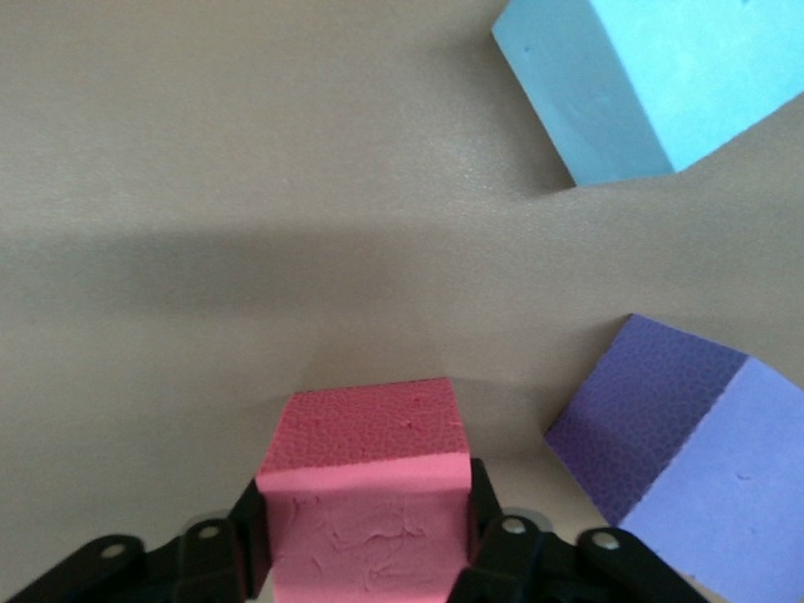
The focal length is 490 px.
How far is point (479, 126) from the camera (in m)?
0.165
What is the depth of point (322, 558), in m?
0.129
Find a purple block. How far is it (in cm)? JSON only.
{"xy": [680, 434], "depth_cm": 13.0}
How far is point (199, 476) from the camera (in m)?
0.185
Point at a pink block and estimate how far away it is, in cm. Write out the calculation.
Position in the image: (364, 476)
Opposite edges: (269, 508), (470, 487)
Span in pixels = √((470 − 269)² + (508 − 487)²) = 202 px
Real span ≈ 5.3 cm
Depth = focal length × real span / span in pixels = 490 × 5.3 / 202 = 12.9 cm
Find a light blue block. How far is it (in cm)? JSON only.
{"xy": [641, 87], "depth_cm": 11.0}
